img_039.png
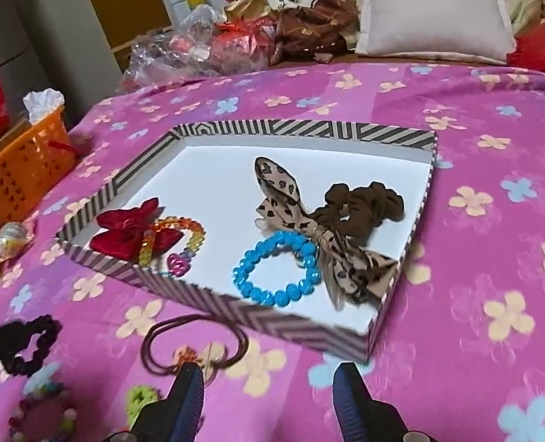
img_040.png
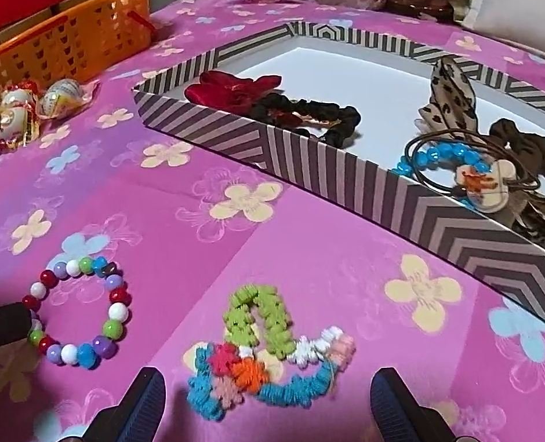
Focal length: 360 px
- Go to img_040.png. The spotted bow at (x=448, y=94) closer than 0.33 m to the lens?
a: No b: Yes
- b
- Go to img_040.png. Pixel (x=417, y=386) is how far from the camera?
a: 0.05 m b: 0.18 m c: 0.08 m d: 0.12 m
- d
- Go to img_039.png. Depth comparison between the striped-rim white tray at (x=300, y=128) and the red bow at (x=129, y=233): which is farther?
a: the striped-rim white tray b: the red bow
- a
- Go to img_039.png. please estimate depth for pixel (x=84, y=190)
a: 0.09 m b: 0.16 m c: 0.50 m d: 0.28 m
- c
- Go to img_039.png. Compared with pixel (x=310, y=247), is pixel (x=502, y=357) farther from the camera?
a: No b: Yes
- a
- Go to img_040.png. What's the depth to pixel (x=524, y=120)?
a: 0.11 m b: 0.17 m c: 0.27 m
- c
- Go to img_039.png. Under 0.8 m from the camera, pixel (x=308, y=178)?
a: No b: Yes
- b
